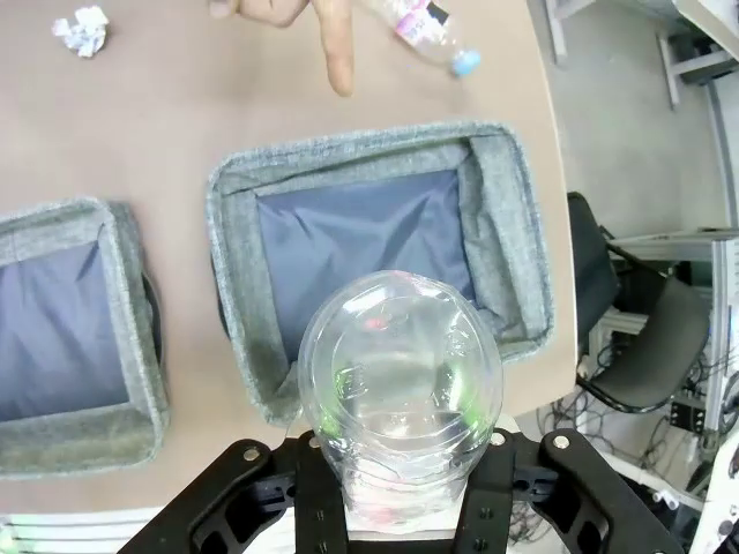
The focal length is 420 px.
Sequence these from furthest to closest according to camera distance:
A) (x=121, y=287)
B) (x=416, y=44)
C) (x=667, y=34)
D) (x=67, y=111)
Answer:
(x=667, y=34) > (x=416, y=44) > (x=67, y=111) > (x=121, y=287)

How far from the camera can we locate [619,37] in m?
1.70

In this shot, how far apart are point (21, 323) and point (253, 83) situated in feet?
1.09

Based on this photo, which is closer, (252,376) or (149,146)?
(252,376)

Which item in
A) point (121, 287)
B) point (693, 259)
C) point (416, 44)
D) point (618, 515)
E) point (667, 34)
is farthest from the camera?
point (667, 34)

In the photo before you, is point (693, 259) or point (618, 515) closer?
point (618, 515)

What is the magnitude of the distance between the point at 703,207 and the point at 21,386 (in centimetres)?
298.1

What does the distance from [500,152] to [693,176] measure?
2446mm

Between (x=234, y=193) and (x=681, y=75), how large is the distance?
2798mm

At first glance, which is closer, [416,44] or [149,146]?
[149,146]

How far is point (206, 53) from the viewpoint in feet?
1.14

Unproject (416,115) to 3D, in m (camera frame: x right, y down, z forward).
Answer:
(0.046, -0.177, 0.418)

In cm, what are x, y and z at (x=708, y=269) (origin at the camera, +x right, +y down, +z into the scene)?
(109.8, -4.7, 105.8)

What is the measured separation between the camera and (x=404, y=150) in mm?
387

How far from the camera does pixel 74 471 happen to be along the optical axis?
0.27 m

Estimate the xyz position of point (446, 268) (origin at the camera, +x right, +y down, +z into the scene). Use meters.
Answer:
(0.077, -0.016, 0.432)

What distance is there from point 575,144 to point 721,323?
98.2 centimetres

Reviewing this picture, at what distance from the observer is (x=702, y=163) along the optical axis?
1.99m

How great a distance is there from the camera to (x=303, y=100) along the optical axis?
1.253 feet

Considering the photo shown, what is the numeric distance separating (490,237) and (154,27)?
407 millimetres

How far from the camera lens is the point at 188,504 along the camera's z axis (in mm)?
81

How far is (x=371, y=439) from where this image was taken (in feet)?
0.30

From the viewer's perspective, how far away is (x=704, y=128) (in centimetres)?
200.9
